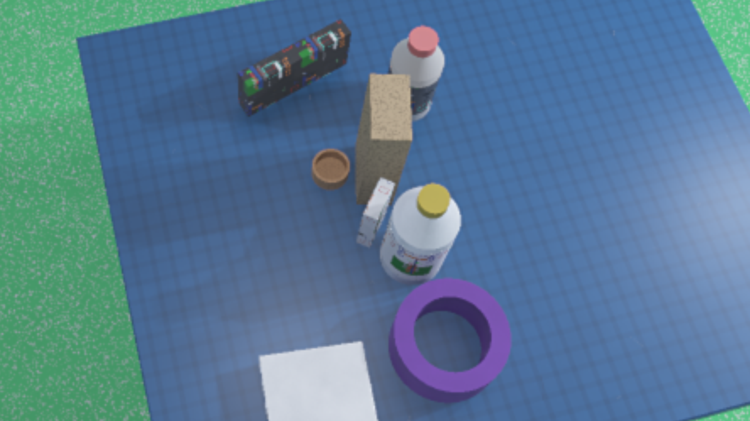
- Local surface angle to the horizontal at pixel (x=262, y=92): 90°
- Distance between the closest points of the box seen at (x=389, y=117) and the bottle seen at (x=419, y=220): 2.7 cm
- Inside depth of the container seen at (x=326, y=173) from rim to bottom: 1.5 cm
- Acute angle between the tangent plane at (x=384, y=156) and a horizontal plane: 90°
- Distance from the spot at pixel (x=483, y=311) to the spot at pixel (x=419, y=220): 12.5 cm
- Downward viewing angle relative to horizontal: 66°
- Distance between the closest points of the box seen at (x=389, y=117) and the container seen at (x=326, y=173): 0.8 cm
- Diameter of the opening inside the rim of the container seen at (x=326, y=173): 3.5 cm
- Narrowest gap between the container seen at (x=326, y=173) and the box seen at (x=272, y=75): 8.7 cm
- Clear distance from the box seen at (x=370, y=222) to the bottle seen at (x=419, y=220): 1.0 cm
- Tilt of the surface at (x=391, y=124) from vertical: 90°
